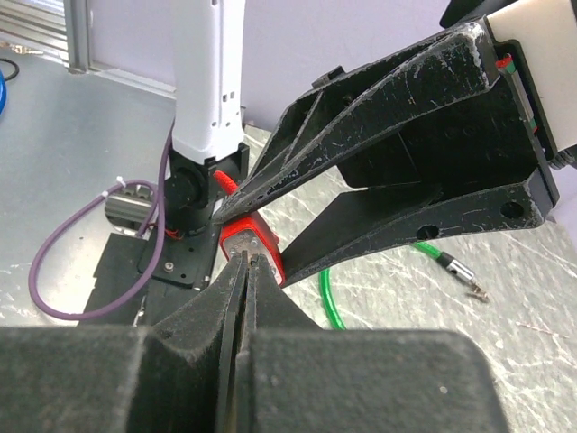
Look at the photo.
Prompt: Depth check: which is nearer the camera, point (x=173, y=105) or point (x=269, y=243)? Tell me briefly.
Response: That's point (x=269, y=243).

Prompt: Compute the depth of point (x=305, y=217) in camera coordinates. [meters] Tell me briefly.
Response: Estimated at 0.615 meters.

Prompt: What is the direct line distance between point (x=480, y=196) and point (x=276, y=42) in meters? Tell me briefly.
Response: My estimate is 0.563 meters.

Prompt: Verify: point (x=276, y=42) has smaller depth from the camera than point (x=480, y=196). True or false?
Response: False

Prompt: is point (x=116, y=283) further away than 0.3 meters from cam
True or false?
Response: True

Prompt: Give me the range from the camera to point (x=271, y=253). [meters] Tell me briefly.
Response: 0.168 meters, roughly.

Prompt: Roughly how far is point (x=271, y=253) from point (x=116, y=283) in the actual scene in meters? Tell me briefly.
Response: About 0.338 meters, straight-line.

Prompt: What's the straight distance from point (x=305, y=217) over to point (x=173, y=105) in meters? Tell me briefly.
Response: About 0.304 meters apart.

